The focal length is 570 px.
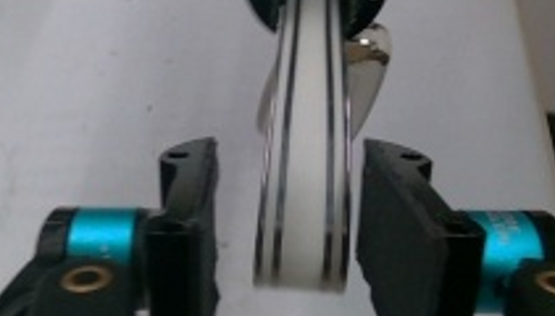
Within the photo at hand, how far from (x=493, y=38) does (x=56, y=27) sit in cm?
24.6

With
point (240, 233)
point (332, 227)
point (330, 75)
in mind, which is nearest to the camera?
point (332, 227)

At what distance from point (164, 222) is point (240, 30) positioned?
0.26 meters

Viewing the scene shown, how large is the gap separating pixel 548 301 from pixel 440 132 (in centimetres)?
22.6

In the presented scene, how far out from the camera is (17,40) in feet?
1.05

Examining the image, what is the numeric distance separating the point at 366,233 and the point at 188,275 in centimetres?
4.9

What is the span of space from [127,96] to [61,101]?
0.117ft

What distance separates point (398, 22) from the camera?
0.33m

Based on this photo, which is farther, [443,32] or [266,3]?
[443,32]

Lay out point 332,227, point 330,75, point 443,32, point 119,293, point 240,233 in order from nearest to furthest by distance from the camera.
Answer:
point 119,293, point 332,227, point 330,75, point 240,233, point 443,32

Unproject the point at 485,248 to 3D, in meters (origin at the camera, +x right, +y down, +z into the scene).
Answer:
(0.028, 0.012, 0.079)

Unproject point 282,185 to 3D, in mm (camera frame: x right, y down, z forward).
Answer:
(1, 6, 119)

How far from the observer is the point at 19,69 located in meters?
0.31

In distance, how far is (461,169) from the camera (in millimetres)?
279

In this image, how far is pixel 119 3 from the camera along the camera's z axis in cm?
33.4

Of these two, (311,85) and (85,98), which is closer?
(311,85)

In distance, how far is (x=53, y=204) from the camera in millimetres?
270

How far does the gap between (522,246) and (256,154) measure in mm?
207

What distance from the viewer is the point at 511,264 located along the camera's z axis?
0.08m

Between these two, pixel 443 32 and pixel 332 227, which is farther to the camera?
pixel 443 32

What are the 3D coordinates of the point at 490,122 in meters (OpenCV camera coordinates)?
(0.105, -0.018, 0.293)

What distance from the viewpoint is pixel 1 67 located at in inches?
12.24

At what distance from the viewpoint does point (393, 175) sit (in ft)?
0.35
